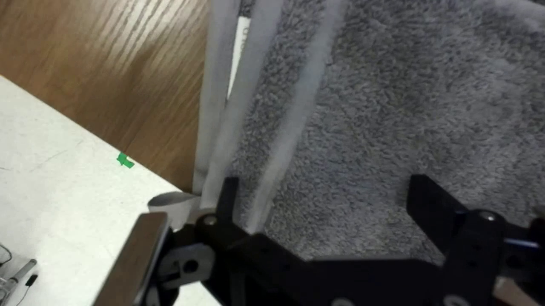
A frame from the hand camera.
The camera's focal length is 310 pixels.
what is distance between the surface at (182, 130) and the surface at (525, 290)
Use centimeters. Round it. Around 16cm.
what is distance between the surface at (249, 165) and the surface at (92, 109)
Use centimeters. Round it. Around 9cm.
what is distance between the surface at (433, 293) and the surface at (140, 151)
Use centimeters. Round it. Around 16cm.
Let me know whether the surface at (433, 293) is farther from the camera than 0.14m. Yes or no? No.
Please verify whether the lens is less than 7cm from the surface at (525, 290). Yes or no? No.
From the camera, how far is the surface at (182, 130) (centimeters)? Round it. Around 17cm.
